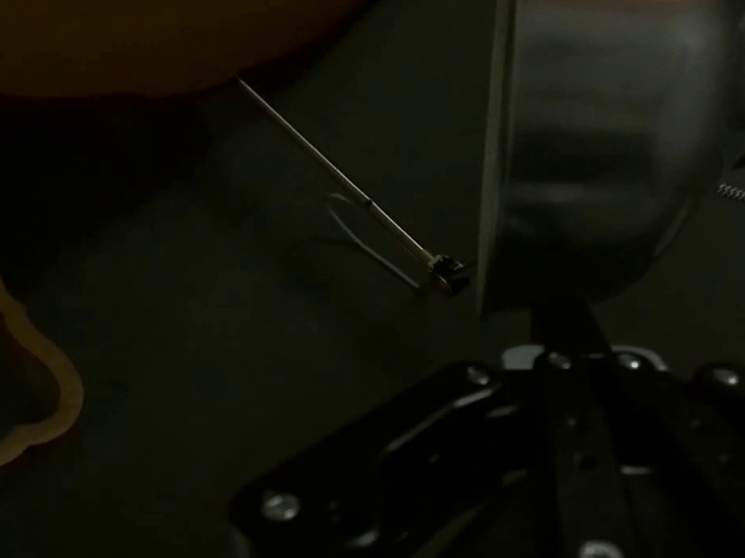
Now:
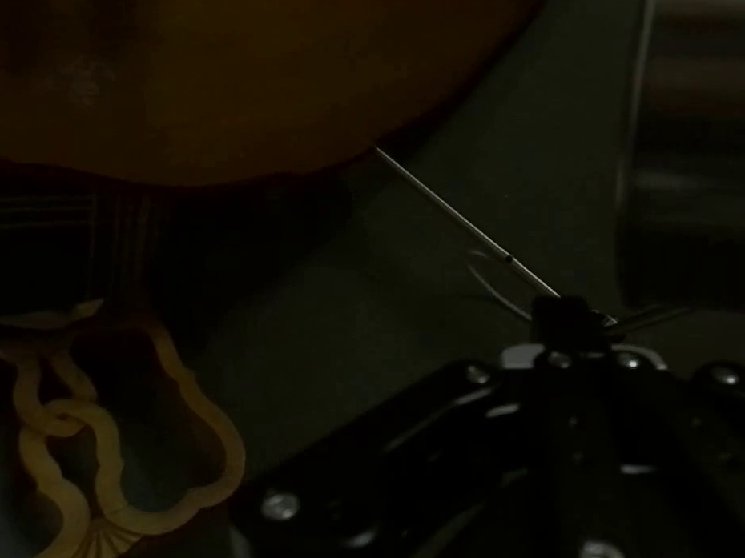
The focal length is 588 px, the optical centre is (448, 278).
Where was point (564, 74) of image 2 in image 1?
[432, 29]
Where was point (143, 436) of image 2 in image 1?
out of view
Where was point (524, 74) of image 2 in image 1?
[394, 23]
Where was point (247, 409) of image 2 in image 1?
[85, 345]
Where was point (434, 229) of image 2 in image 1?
[297, 170]
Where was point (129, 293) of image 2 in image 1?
out of view
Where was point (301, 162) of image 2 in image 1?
[153, 86]
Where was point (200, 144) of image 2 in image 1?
[33, 51]
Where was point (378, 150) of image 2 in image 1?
[240, 81]
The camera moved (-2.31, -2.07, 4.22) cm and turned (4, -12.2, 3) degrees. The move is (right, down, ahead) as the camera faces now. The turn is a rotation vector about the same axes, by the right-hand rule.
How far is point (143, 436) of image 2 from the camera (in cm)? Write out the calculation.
Match in image 1: out of view, so can't triangulate
Estimated depth ~ 103.0 cm
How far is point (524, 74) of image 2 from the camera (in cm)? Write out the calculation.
Match in image 1: (394, 23)
Lens distortion: small
Without the rotation = (394, 23) rotated by (-4, 12.2, -3) degrees = (508, 70)
Shift in x = 508 - 524 = -16 px
Pixels from centre = 508 - 448 = 60 px
Depth = (focal length * move right - pixels from centre * move ahead) / shift = (588 * (-2.31) - 60 * 4.22) / (-16) = (-1358.28 - 253.2) / (-16) = -1611.48 / (-16) = 100.7 cm
